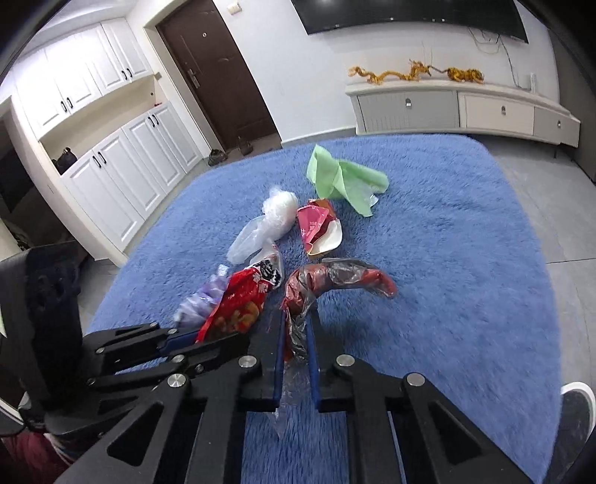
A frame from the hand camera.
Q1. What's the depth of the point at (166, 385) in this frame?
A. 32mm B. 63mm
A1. B

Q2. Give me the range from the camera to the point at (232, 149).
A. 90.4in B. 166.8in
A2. A

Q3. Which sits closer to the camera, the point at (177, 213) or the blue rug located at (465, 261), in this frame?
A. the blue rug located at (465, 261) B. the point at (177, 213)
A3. A

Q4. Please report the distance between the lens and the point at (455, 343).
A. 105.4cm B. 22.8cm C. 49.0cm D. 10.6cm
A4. D

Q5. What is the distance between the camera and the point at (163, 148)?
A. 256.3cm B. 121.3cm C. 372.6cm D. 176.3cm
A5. D

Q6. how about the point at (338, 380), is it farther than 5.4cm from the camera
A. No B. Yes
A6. B

